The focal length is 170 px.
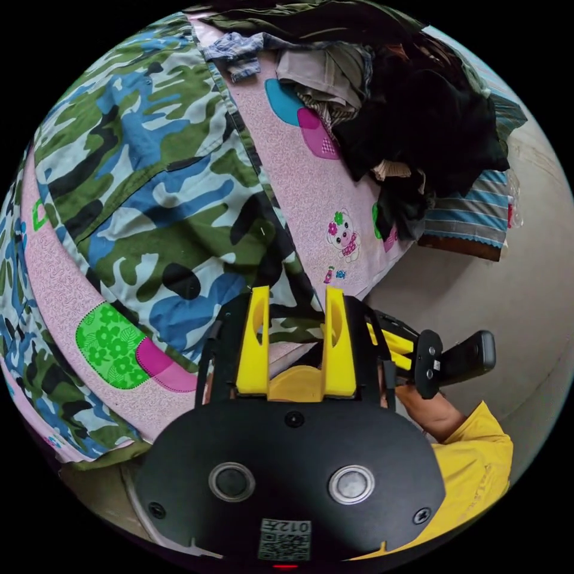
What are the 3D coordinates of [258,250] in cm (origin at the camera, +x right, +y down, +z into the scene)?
(-4.0, -5.2, 21.0)

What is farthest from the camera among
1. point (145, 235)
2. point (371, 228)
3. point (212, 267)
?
point (371, 228)

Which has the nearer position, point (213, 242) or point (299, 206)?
point (213, 242)

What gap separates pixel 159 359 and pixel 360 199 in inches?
20.83

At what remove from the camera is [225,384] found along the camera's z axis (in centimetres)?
6.2

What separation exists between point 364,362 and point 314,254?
0.862 ft

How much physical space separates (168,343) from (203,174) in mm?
202

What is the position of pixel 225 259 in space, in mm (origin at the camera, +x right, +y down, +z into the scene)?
(-76, -38, 191)

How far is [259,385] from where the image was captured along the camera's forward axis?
2.49 inches

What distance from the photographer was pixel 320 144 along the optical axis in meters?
0.26

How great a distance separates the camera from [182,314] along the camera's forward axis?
0.17 meters

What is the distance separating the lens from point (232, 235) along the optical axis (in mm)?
187

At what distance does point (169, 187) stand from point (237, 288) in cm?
14.8

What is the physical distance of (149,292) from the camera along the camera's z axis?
0.15 metres

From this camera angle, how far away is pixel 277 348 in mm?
299

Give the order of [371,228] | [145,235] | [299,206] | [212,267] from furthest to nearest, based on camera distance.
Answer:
[371,228] → [299,206] → [212,267] → [145,235]

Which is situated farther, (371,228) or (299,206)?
(371,228)

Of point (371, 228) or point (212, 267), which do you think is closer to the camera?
point (212, 267)

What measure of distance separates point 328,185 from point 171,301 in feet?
1.11

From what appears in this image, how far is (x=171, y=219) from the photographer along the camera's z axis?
141 mm

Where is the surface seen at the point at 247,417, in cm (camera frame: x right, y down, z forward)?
(-1.4, 4.2, 4.6)

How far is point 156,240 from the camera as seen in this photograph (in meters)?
0.14

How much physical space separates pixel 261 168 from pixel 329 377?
10.02 inches
